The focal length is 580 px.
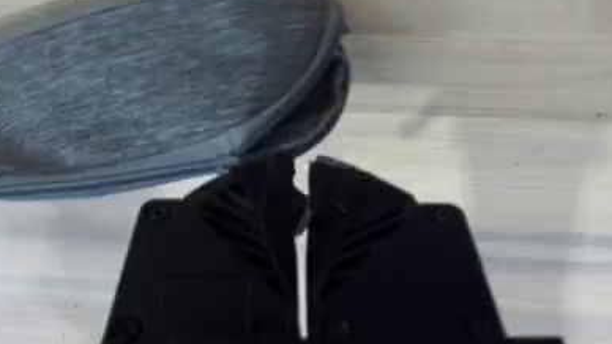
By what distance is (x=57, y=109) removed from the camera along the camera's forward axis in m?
0.254

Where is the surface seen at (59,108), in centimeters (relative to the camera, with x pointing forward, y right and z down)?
(25.4, -11.0, -2.9)

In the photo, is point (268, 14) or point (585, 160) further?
point (585, 160)

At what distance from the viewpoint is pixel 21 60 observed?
265mm

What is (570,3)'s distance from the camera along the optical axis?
0.889 ft

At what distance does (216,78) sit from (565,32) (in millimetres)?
172

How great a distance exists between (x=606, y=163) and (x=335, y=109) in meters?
0.177

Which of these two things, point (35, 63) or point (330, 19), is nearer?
point (330, 19)

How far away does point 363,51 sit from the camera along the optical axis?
29.6 centimetres

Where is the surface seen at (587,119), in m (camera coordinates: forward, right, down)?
(0.306, 0.149, -0.028)

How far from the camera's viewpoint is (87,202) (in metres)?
0.378

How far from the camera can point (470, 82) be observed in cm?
30.0

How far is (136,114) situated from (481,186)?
0.202 meters

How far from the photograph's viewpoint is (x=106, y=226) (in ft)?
1.276

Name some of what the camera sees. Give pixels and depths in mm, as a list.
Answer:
- bag [128,82]: 245 mm

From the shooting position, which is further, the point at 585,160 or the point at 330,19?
the point at 585,160

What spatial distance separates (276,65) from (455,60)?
0.109 meters

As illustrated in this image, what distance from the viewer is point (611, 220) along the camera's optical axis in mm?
342
